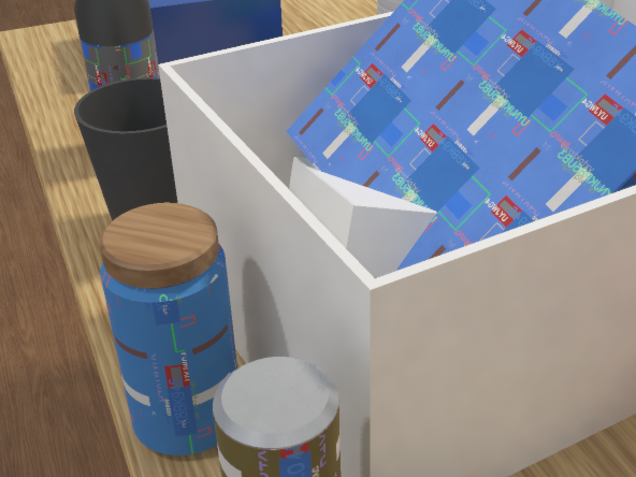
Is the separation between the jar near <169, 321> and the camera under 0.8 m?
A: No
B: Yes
B
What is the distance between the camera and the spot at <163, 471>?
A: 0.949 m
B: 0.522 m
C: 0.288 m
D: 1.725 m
B
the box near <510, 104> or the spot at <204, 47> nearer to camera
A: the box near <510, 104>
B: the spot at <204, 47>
A
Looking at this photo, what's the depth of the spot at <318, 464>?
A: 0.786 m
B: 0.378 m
B
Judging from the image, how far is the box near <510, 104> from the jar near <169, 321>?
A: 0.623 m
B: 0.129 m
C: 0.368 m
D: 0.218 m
D
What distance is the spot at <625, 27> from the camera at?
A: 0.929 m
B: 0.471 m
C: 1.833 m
B
